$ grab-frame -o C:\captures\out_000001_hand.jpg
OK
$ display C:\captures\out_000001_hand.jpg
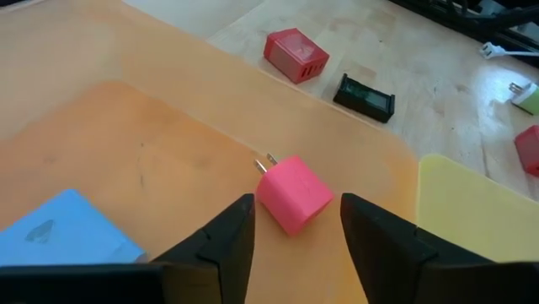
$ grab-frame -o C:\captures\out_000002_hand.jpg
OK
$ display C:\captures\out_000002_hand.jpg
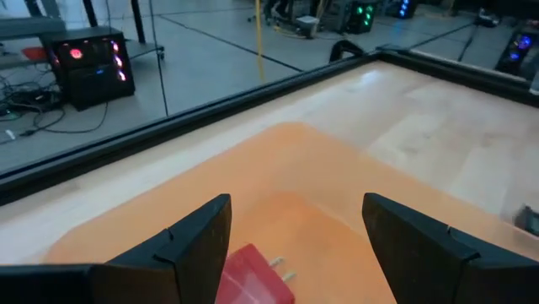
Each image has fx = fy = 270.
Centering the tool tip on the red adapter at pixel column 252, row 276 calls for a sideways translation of 2 centimetres left.
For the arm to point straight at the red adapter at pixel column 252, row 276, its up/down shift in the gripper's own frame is 6 centimetres down.
